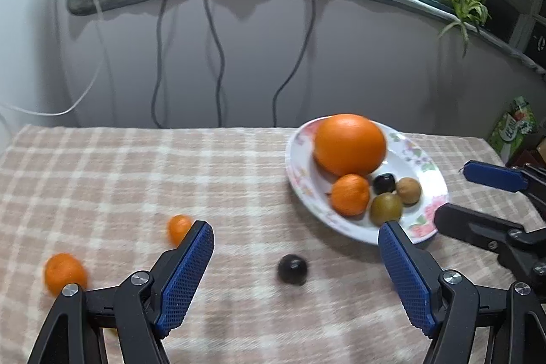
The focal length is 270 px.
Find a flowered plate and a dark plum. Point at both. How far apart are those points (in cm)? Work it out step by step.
Flowered plate: pixel (427, 169), depth ≈ 28.3 cm
Dark plum: pixel (291, 269), depth ≈ 18.0 cm
Gap in the image plane ≈ 16.9 cm
Depth gap = 28.3 − 18.0 = 10.3 cm
Distance = √(gap in the image plane² + depth gap²) = √(16.9² + 10.3²) = 19.8 cm
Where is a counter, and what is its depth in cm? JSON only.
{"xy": [137, 169], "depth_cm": 23.5}
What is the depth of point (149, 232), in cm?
19.1
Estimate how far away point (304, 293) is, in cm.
18.4
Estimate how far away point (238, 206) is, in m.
0.234
